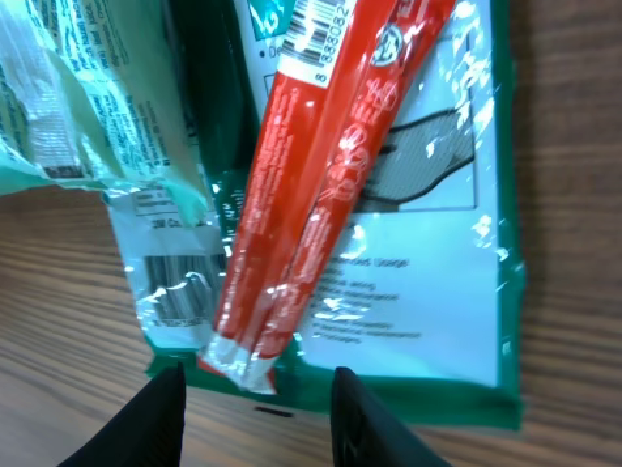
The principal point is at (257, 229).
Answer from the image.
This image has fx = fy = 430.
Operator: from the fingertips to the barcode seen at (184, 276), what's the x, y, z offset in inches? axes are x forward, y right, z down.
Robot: (2.2, -1.0, -0.7)
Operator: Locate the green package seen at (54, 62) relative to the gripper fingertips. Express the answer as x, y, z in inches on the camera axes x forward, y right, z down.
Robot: (0.1, -1.8, -2.9)
